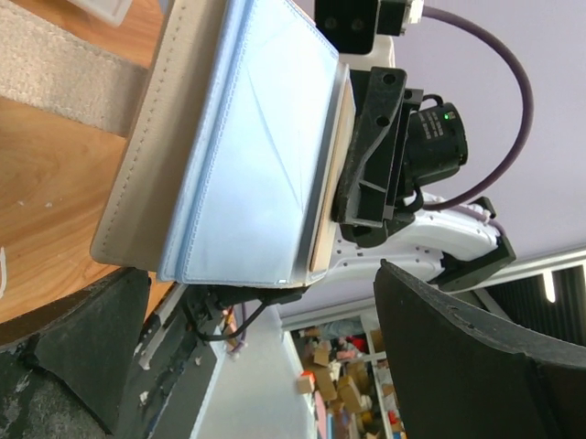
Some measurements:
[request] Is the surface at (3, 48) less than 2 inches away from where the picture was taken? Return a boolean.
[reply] False
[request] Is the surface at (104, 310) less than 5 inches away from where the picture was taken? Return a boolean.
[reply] True
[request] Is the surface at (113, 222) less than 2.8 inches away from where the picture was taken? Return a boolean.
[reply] False
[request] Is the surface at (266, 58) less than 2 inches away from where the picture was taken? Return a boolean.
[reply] False
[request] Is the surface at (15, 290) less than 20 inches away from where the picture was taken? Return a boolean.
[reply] True
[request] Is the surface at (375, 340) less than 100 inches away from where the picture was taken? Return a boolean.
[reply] False
